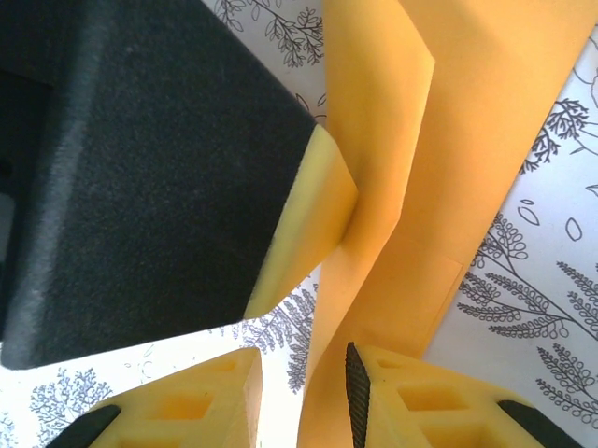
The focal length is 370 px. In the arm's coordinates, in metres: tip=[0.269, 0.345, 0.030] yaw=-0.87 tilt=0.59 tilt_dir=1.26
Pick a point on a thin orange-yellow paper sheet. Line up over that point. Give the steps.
Thin orange-yellow paper sheet: pixel (505, 53)
Where the gripper would land: (319, 349)
Offset right in the image ≈ 0.051 m
Offset up in the image ≈ 0.079 m
Image right, in the arm's axes = (cos(yaw), sin(yaw)) = (cos(-0.87), sin(-0.87)) = (0.645, -0.764)
Image up, in the arm's axes = (-sin(yaw), cos(yaw)) = (0.764, 0.645)
Move = offset right × image right + offset up × image up = 0.051 × (0.645, -0.764) + 0.079 × (0.764, 0.645) = (0.093, 0.012) m
New position = tip + move = (0.269, 0.345) + (0.093, 0.012) = (0.362, 0.357) m
Distance to move = √(0.093² + 0.012²) = 0.094 m
Lined up before the move (within 0.02 m)? 0.094 ≥ 0.02, so no
